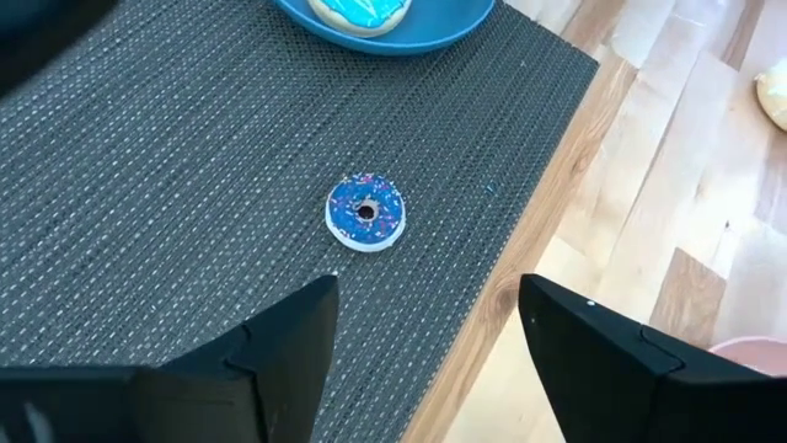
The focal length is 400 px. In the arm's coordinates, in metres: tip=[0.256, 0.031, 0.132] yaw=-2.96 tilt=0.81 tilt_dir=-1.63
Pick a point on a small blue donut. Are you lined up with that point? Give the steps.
Small blue donut: at (365, 212)
Where the gripper would land if lowered straight down: (357, 357)
Gap right in the picture ≈ -0.002 m
Gap up in the picture ≈ 0.086 m
Picture right, in the arm's axes = (cos(yaw), sin(yaw)) = (cos(-2.96), sin(-2.96)) = (-0.984, -0.181)
Picture up, in the arm's axes = (-sin(yaw), cos(yaw)) = (0.181, -0.984)
Move = gap right × picture right + gap up × picture up = -0.002 × (-0.984, -0.181) + 0.086 × (0.181, -0.984) = (0.018, -0.084) m
Goal = tip + move = (0.256, 0.031) + (0.018, -0.084) = (0.274, -0.053) m
Distance to move = √(0.018² + (-0.084)²) = 0.086 m
Lined up (within 0.02 m)? 0.086 ≥ 0.02, so no
